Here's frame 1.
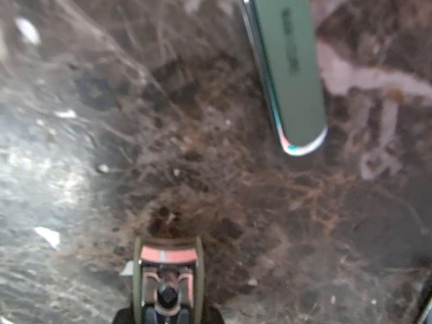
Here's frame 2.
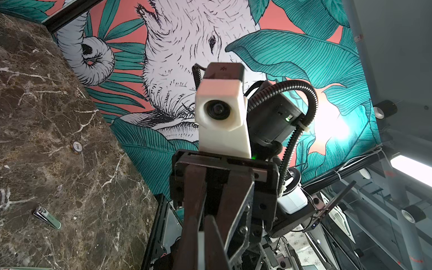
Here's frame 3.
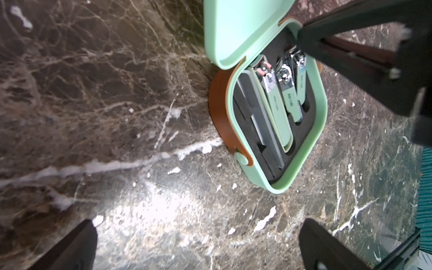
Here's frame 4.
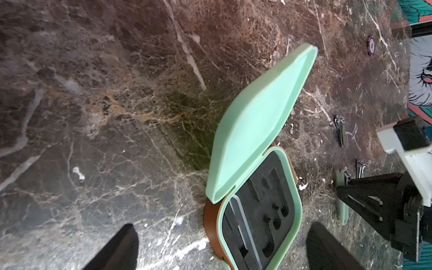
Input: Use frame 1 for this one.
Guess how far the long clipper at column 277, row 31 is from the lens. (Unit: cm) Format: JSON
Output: {"estimate_cm": 6.4}
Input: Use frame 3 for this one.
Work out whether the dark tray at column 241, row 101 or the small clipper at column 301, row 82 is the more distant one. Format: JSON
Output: {"estimate": "small clipper"}
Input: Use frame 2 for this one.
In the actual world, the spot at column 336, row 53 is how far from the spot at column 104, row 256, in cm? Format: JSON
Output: {"estimate_cm": 89.5}
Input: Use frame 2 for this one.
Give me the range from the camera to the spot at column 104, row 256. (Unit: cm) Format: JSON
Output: {"estimate_cm": 41.5}
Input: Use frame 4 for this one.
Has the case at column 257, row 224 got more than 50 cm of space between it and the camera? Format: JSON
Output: {"estimate": false}
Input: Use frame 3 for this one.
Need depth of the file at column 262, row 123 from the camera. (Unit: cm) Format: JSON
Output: {"estimate_cm": 15.3}
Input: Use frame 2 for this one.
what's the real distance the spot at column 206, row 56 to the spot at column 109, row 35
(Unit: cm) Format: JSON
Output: {"estimate_cm": 34.5}
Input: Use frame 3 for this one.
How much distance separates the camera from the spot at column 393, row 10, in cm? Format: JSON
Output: {"estimate_cm": 10.4}
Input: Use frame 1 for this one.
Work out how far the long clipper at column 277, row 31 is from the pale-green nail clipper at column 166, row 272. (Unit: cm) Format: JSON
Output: {"estimate_cm": 6.3}
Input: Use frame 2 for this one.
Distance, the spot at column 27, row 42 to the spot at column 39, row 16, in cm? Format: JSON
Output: {"estimate_cm": 15.6}
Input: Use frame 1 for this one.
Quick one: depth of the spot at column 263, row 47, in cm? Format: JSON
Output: {"estimate_cm": 6.7}
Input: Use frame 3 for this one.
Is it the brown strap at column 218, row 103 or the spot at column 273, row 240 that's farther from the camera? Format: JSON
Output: {"estimate": "spot at column 273, row 240"}
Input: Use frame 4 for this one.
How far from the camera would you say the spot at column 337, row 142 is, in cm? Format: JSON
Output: {"estimate_cm": 37.3}
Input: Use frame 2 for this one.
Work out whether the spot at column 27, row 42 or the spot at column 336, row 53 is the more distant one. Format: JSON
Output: {"estimate": "spot at column 336, row 53"}
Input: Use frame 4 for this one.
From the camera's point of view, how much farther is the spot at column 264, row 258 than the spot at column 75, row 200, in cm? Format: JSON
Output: {"estimate_cm": 9.6}
